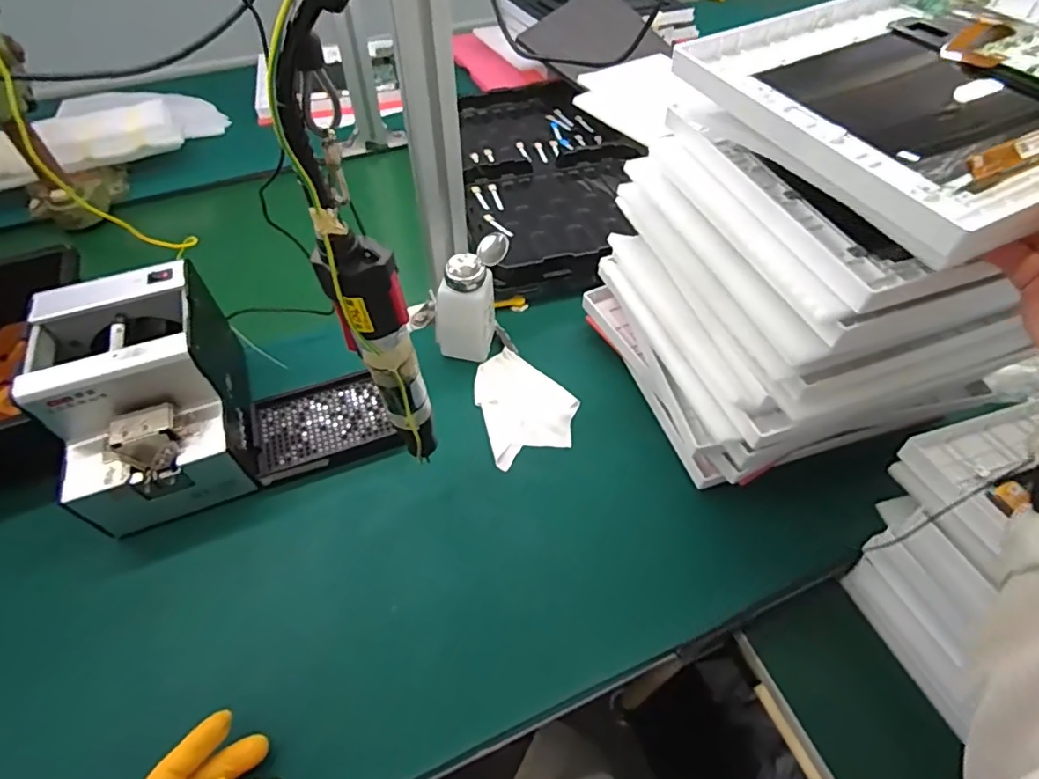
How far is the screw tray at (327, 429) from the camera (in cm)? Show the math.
Edges: (257, 478), (398, 435)
True size ≈ 14.8 cm
Apparent size = √((398 − 257)² + (478 − 435)²) = 147 px
Focal length ≈ 540 px
Distance = focal length × true size ÷ apparent size = 540 × 14.8 ÷ 147 = 54.4 cm
